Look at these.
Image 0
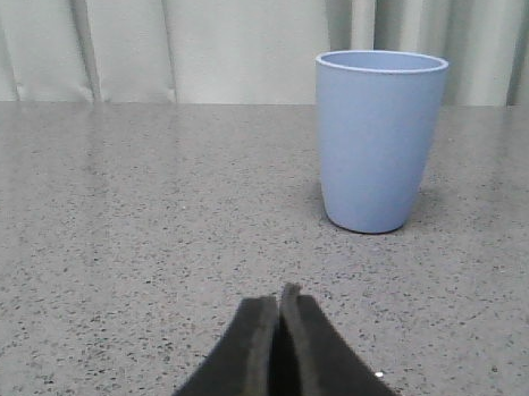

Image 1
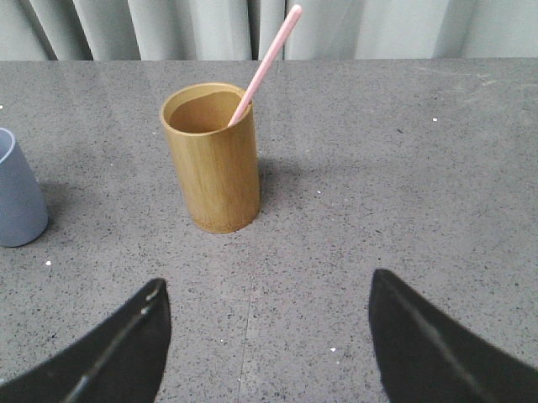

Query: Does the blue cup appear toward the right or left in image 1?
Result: Left
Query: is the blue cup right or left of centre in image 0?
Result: Right
